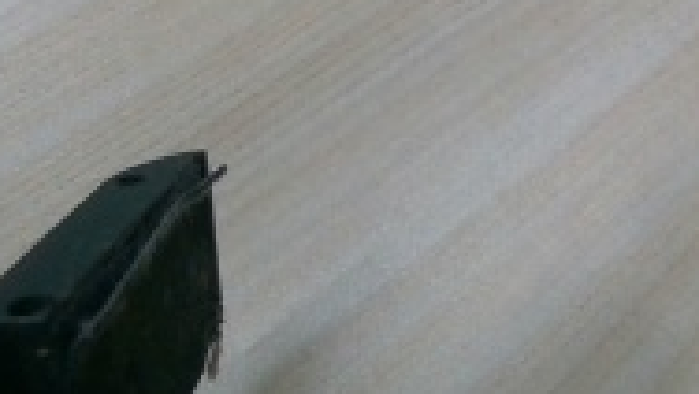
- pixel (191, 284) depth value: 9.2 centimeters.
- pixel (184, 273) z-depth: 9.0 centimeters.
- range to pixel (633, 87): 14.0 centimeters.
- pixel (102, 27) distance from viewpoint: 15.3 centimeters.
